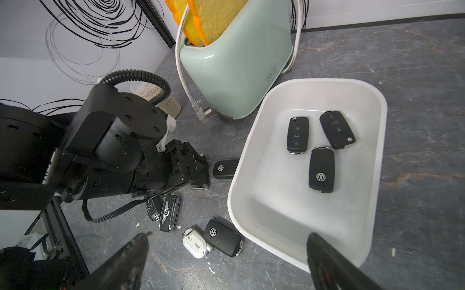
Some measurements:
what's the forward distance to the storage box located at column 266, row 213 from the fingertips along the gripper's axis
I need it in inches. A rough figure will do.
5 in
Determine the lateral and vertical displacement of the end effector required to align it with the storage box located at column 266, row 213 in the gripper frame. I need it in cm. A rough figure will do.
right 6 cm, down 12 cm
